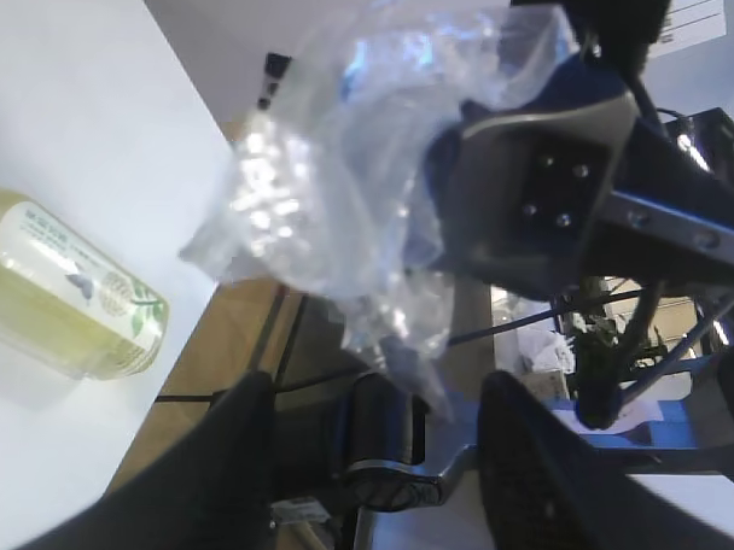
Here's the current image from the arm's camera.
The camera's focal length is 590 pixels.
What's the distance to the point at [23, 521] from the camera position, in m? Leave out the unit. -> 0.344
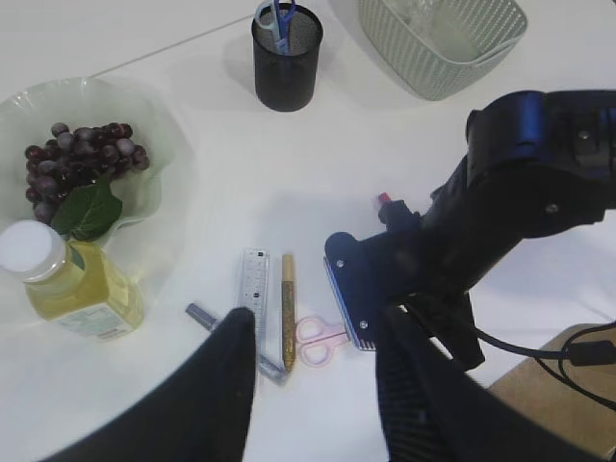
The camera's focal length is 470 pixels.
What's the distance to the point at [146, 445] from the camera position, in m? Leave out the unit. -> 0.065
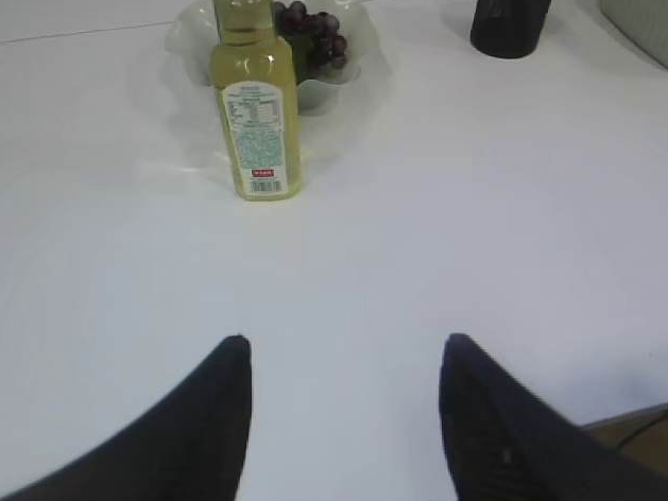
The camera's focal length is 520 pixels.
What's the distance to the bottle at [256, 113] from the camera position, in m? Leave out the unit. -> 0.391
